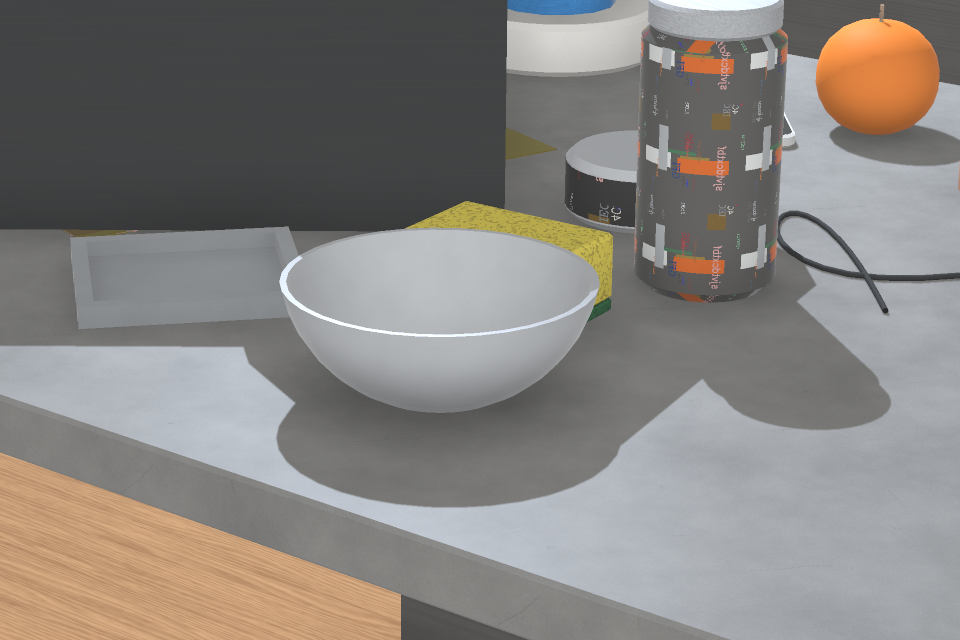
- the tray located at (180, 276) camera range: 1.27m
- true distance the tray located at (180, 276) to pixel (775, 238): 0.30m
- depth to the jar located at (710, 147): 1.22m
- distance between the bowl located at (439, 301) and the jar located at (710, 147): 0.15m
